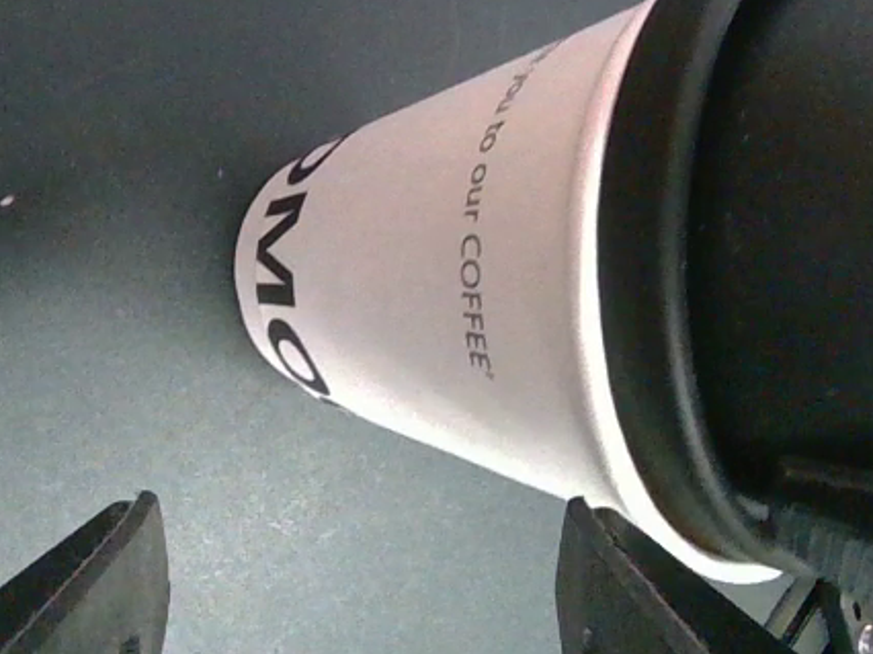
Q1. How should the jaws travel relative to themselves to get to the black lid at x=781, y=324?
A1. 4.4 centimetres to the right; 2.9 centimetres up; 0.3 centimetres forward

